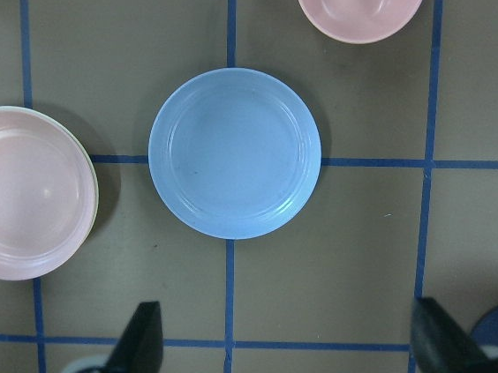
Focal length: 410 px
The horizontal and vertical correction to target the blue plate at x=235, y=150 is 0.035 metres to the left and 0.034 metres up.
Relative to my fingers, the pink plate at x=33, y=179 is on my left.
